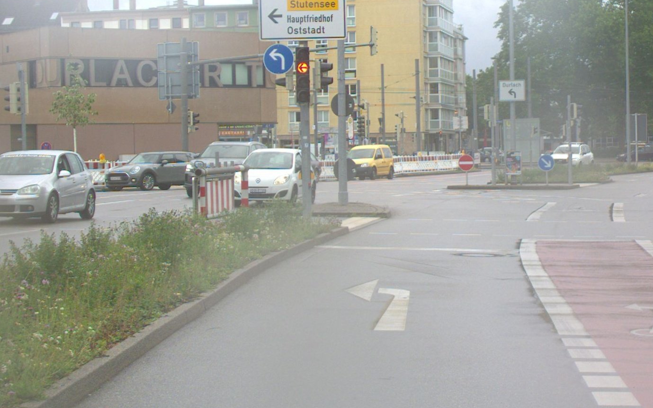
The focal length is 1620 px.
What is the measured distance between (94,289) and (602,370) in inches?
160

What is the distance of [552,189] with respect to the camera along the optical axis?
2306 inches

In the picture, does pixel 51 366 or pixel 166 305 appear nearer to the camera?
pixel 51 366

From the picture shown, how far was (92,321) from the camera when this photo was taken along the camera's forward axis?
1238 cm

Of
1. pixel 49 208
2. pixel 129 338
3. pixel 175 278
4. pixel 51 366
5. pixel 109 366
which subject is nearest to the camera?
pixel 51 366

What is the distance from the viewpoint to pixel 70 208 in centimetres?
3245

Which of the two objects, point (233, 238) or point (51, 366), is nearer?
point (51, 366)

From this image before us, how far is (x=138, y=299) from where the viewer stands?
43.6 ft

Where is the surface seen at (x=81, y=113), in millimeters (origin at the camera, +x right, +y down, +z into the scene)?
(-10681, -3900, 70878)

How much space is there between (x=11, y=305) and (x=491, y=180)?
1869 inches

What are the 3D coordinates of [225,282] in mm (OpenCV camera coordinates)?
(-990, 767, 15968)

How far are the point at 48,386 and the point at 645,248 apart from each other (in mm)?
16346

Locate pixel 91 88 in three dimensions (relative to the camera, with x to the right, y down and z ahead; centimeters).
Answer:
(-1029, -502, 7114)

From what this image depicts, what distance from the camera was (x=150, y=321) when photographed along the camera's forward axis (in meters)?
12.7

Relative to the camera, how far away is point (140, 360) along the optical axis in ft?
36.2

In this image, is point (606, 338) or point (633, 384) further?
point (606, 338)

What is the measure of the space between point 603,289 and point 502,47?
141ft

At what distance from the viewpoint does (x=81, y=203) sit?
32.8 m

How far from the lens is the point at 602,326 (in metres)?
13.7

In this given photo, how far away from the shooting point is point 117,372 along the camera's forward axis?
10.3 metres

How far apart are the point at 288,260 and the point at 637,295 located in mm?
4953

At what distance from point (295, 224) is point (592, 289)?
8210 millimetres

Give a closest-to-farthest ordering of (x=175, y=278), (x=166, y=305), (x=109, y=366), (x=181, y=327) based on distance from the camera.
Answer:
(x=109, y=366) → (x=181, y=327) → (x=166, y=305) → (x=175, y=278)
